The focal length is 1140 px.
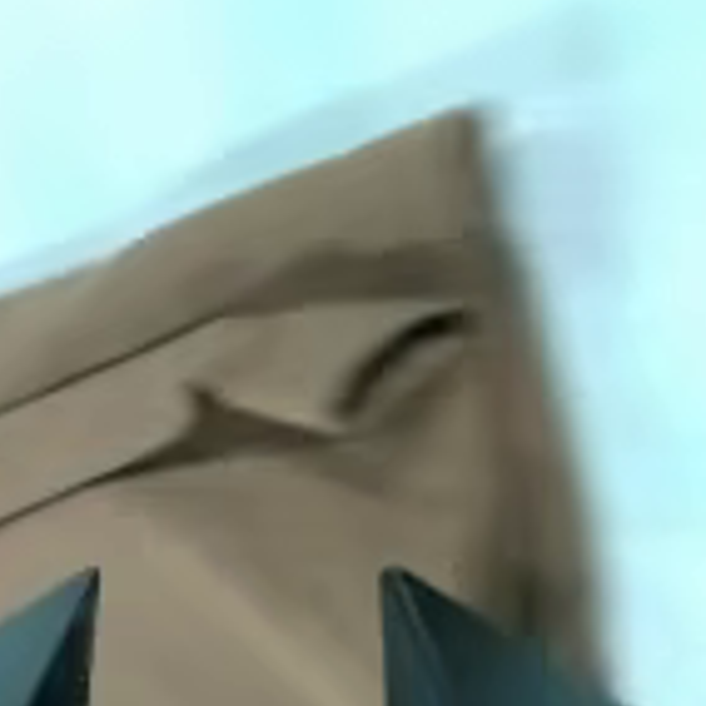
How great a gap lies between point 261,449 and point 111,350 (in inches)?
1.91

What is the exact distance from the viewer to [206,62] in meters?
0.249

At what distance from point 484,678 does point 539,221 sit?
9.5cm

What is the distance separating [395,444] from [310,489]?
27 millimetres

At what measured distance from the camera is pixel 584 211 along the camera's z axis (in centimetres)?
21.0

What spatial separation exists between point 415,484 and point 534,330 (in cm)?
4.6

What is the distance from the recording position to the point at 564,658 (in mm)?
239

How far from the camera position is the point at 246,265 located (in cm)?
25.4

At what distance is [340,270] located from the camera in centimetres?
24.3

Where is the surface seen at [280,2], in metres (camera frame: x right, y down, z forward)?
(-0.015, -0.071, 0.233)

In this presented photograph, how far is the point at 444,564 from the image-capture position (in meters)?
0.248

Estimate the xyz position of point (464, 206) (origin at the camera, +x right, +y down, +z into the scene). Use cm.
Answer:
(2.1, -2.8, 22.2)

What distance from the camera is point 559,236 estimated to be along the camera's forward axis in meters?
0.214

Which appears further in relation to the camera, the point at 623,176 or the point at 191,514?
the point at 191,514

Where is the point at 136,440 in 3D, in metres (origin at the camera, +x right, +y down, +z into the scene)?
(-0.054, 0.022, 0.282)

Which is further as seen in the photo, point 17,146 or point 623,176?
point 17,146

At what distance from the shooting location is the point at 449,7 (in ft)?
0.695

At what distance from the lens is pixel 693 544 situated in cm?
21.6

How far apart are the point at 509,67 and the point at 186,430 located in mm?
116

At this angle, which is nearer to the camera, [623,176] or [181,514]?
[623,176]

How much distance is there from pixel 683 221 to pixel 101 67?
0.463ft
